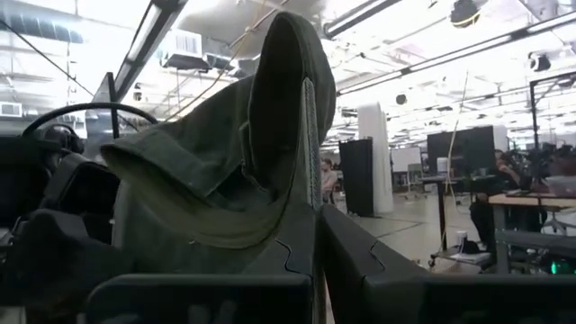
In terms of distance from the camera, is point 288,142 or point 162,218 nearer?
point 288,142

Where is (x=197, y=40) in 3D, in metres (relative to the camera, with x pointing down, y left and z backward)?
(-1.665, 1.230, -3.904)

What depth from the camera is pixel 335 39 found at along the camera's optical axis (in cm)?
435.8

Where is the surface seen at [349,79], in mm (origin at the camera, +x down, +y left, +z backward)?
(-1482, -1064, -5126)

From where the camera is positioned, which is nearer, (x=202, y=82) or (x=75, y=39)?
(x=75, y=39)

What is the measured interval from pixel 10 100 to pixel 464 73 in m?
6.285

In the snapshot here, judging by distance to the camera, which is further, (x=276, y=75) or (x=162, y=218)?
(x=162, y=218)

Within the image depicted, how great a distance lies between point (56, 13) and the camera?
3266 mm

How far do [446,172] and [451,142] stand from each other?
0.349 metres

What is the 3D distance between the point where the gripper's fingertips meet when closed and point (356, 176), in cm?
551.3

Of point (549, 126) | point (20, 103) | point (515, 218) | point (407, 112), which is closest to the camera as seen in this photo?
point (515, 218)

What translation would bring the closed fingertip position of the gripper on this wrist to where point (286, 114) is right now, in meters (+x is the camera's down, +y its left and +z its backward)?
(-0.043, 0.012, -0.034)

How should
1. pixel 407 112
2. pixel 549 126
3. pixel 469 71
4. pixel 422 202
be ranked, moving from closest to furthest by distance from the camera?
pixel 549 126 → pixel 469 71 → pixel 407 112 → pixel 422 202

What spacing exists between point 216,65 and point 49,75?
2130 mm

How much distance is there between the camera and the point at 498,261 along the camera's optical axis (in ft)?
8.241

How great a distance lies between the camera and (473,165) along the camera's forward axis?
2.852 m

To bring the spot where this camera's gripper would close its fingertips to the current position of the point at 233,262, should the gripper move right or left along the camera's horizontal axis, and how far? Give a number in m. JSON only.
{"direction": "left", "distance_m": 0.037}

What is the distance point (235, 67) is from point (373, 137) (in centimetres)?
267.1

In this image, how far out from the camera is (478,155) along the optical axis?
112.79 inches

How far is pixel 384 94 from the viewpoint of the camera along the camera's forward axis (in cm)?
514.2

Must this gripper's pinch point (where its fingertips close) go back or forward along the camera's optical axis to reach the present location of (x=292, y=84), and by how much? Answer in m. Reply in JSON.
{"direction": "forward", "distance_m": 0.029}

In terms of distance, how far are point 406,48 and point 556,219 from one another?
316.0 centimetres

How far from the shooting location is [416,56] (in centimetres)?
453.3

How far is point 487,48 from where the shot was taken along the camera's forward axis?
3841 millimetres

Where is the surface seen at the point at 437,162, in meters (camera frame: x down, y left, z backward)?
(-0.017, -1.617, -3.161)

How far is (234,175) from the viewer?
17.2cm

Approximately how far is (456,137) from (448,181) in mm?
486
